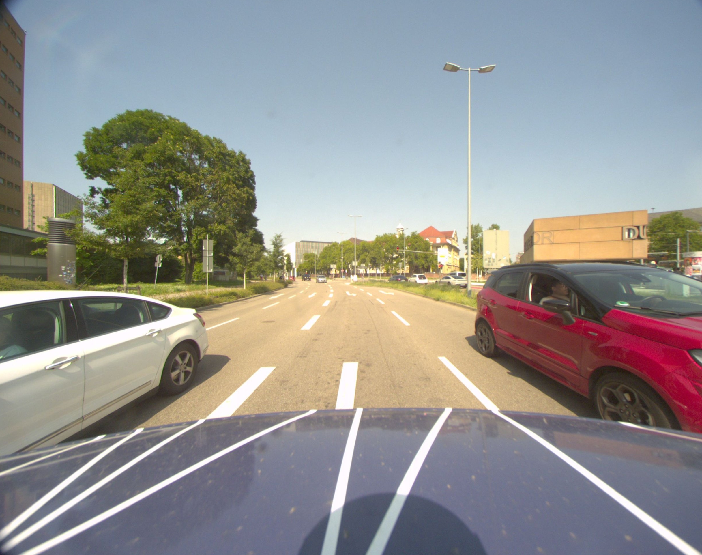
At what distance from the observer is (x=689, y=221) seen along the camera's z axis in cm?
7235

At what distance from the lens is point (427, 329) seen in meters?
7.71

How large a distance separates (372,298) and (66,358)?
1607cm

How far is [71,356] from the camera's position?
247 cm

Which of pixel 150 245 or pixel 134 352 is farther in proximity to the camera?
pixel 150 245

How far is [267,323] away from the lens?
31.3 feet

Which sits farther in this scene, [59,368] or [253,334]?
[253,334]

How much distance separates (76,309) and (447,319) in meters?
8.88

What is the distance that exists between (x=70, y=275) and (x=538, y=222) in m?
38.6

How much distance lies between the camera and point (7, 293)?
1122 centimetres

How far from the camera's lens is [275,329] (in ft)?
27.7

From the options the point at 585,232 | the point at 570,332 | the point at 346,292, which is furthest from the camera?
the point at 585,232

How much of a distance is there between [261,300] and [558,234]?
30.9 m

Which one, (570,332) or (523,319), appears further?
(523,319)

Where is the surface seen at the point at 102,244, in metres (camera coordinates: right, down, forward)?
(-8.42, -1.10, 9.22)

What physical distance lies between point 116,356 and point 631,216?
1493 inches

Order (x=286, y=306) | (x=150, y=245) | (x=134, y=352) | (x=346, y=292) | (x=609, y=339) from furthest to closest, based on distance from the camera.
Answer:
1. (x=346, y=292)
2. (x=286, y=306)
3. (x=150, y=245)
4. (x=134, y=352)
5. (x=609, y=339)

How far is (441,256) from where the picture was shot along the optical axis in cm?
4595

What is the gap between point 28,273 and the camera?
69.9ft

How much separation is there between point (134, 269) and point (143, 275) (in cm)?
217

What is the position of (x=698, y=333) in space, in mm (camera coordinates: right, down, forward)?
(3003, 487, 2163)

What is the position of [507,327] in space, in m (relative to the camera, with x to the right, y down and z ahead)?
(2.29, 0.73, 3.74)

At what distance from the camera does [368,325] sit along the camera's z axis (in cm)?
853
